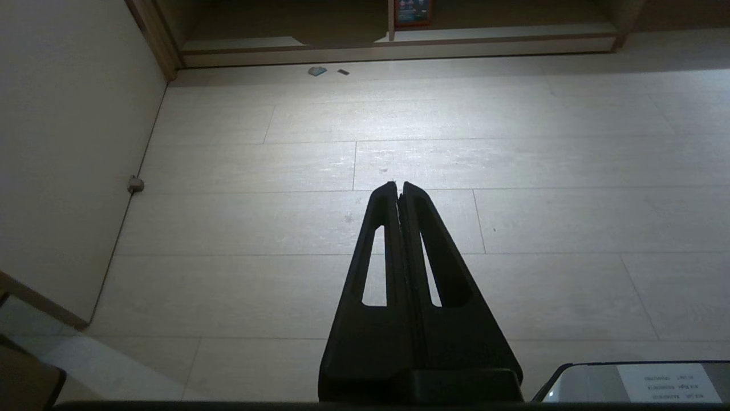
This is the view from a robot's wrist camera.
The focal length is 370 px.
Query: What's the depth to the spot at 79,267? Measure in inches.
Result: 31.0 inches
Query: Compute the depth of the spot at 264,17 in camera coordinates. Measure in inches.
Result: 58.3 inches
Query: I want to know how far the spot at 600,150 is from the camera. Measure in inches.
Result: 40.5 inches
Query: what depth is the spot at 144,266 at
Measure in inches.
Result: 34.3 inches
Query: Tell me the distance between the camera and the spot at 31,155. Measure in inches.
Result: 28.0 inches
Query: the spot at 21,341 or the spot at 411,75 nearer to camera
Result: the spot at 21,341
